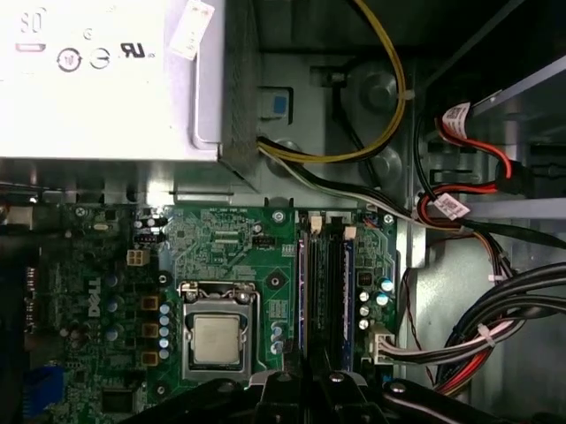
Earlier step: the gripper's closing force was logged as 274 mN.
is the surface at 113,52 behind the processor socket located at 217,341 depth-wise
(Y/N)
N

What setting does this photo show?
Inside an open computer case

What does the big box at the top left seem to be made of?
Metal

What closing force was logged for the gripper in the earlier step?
The logged closing force was 274 mN.

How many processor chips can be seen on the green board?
There is one processor chip on the board.

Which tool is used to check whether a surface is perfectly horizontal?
A spirit level

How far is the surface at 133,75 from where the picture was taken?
That's 92 millimeters.

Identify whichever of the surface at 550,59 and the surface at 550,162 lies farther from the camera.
the surface at 550,162

